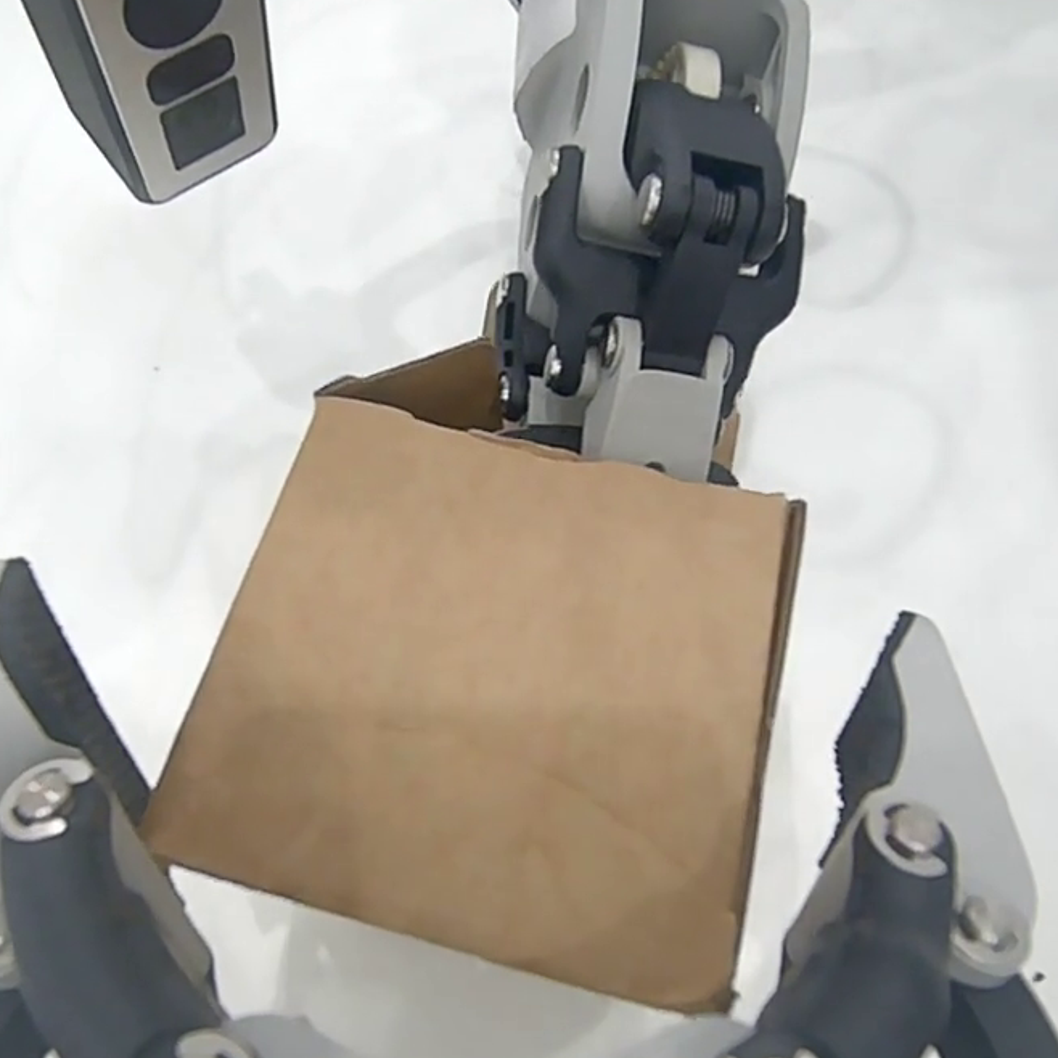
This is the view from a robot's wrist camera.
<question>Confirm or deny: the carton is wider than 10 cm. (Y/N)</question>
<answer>N</answer>
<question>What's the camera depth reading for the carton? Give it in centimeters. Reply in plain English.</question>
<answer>It's roughly 10.9 cm from the lens.</answer>
